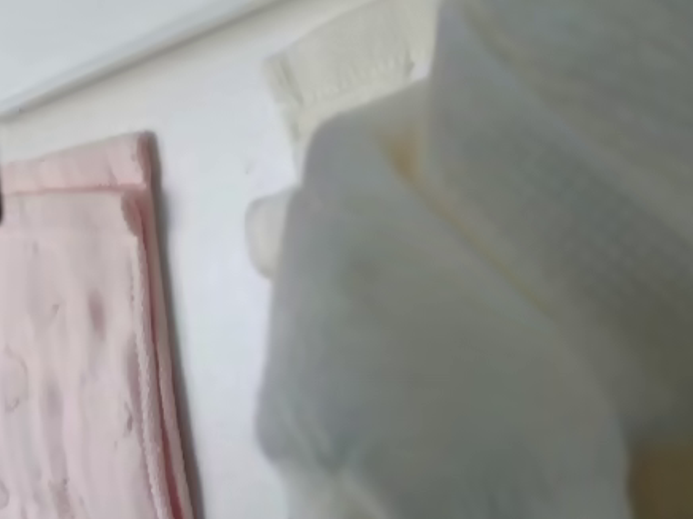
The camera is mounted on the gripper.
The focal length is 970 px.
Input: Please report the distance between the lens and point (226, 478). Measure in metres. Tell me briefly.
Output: From the lens, point (226, 478) is about 0.280 metres away.
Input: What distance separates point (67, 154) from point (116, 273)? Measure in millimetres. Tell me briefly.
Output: The distance separating point (67, 154) and point (116, 273) is roughly 47 millimetres.
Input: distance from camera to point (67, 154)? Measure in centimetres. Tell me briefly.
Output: Point (67, 154) has a depth from the camera of 31.8 centimetres.
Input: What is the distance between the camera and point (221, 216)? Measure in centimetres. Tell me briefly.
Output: From the viewpoint of this photo, point (221, 216) is 25.9 centimetres away.
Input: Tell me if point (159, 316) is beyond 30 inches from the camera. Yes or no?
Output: No
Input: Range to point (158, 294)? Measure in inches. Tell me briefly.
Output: The camera sees point (158, 294) at a depth of 11.3 inches.
